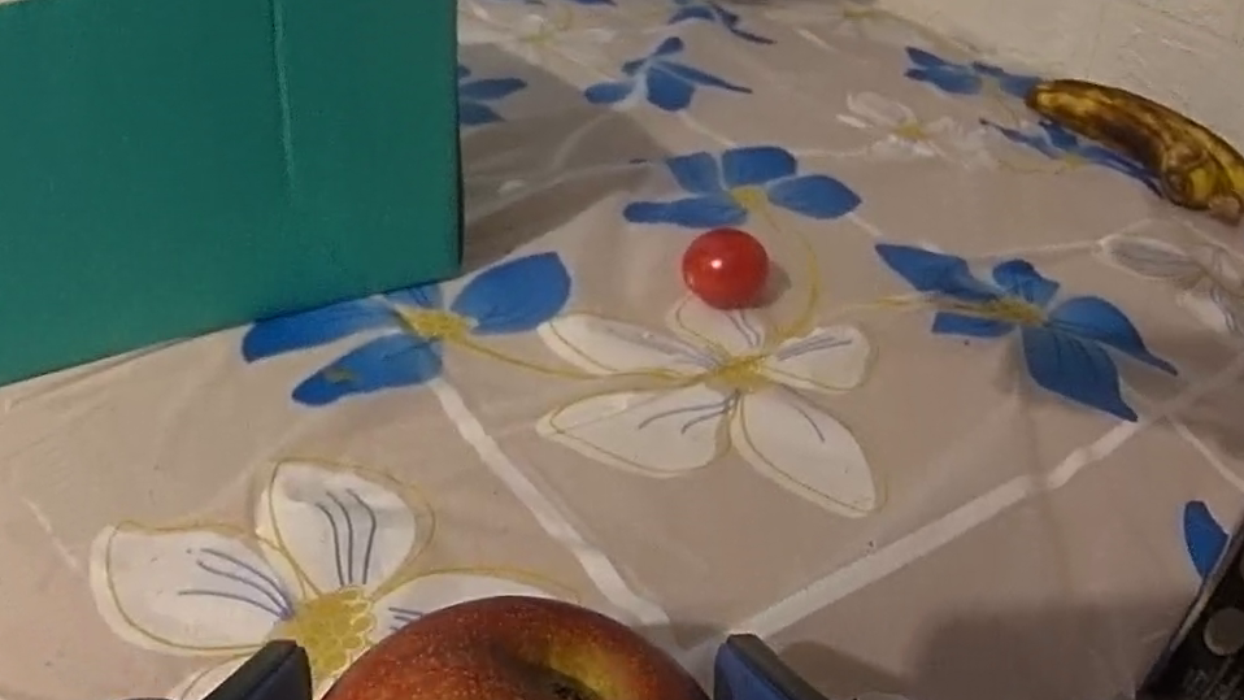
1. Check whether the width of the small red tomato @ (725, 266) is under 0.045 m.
Yes
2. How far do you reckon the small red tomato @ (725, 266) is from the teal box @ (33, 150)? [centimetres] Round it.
Roughly 20 cm
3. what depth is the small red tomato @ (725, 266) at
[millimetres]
Roughly 293 mm
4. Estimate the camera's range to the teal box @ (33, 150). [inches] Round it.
Roughly 9 in
